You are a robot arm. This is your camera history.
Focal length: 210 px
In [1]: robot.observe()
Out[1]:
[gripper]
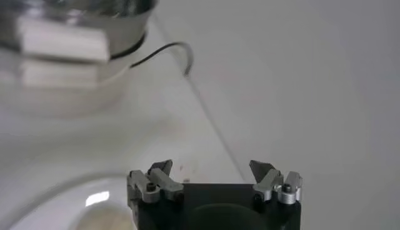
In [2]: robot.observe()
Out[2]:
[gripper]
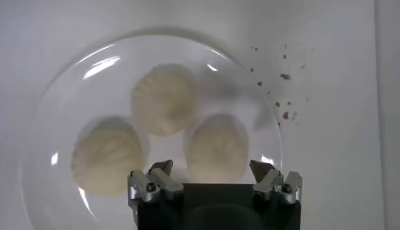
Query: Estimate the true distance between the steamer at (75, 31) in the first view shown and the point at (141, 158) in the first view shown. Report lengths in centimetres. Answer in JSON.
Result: {"result_cm": 22.6}
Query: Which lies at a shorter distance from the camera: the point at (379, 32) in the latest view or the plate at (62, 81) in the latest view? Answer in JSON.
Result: {"result": "plate at (62, 81) in the latest view"}
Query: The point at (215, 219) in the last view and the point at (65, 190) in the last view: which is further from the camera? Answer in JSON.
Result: {"result": "point at (65, 190) in the last view"}
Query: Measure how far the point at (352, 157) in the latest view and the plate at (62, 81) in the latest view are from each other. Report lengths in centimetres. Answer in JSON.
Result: {"result_cm": 40.9}
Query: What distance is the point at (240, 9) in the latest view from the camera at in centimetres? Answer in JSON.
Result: {"result_cm": 28.0}
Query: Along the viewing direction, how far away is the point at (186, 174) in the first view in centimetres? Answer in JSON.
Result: {"result_cm": 40.4}
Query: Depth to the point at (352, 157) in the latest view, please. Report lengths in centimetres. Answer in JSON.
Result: {"result_cm": 30.2}
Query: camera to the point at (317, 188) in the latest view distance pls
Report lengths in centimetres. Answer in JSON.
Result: {"result_cm": 29.4}
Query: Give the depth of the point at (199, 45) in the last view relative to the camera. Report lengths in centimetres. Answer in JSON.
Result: {"result_cm": 25.4}
